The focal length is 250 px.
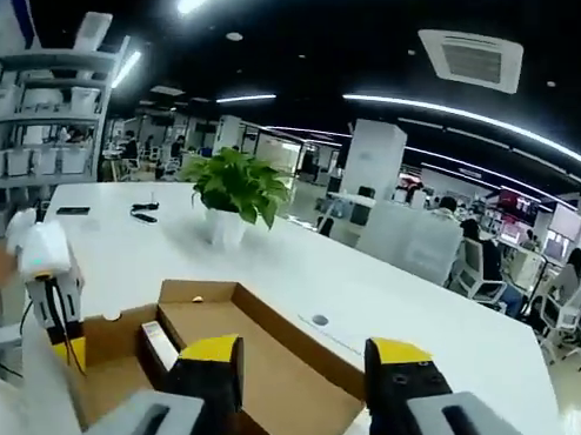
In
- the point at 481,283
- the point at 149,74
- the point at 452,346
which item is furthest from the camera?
the point at 149,74

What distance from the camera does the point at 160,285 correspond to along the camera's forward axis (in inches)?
19.72

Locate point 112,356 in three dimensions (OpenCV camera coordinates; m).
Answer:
(-0.272, 0.205, 0.256)

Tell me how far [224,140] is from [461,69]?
15.425ft

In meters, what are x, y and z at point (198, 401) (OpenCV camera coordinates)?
(-0.029, 0.056, 0.057)

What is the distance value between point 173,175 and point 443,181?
224.09 inches

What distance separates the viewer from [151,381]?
0.254m

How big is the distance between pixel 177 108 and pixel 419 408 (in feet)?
19.738

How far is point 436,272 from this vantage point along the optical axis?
2.969 feet

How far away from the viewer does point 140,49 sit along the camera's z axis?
2707 mm

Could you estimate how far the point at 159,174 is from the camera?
477.7 cm

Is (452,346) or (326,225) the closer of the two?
(452,346)

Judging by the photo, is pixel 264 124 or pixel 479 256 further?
pixel 264 124

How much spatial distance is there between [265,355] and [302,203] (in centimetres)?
518.0

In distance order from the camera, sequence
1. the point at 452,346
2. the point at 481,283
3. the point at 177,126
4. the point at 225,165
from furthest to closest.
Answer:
the point at 177,126 → the point at 481,283 → the point at 225,165 → the point at 452,346

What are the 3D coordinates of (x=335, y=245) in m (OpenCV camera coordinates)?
(0.205, 0.124, 1.102)

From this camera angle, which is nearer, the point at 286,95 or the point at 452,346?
the point at 452,346

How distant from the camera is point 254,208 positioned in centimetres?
76.0

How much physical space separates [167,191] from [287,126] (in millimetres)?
4194

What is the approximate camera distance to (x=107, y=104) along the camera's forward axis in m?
1.525

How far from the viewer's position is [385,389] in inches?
2.39

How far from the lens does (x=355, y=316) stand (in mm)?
555

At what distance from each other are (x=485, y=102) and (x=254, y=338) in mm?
3423
